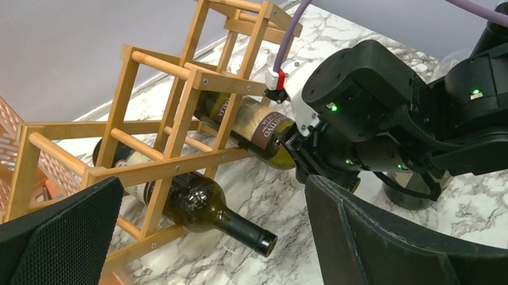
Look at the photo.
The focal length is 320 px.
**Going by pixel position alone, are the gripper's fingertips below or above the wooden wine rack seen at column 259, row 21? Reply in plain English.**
The gripper's fingertips appear below the wooden wine rack seen at column 259, row 21 in the picture.

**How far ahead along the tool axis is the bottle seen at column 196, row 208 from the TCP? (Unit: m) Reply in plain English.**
The axial distance from the jaws to the bottle seen at column 196, row 208 is 0.115 m.

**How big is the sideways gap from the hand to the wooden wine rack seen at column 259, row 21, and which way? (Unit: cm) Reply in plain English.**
The horizontal offset in the image from the tool tip to the wooden wine rack seen at column 259, row 21 is 5.0 cm to the right.

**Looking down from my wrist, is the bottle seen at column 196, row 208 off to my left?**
yes

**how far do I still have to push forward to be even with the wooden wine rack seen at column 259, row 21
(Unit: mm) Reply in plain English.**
The gripper's remaining advance to be level with the wooden wine rack seen at column 259, row 21 is 309 mm.

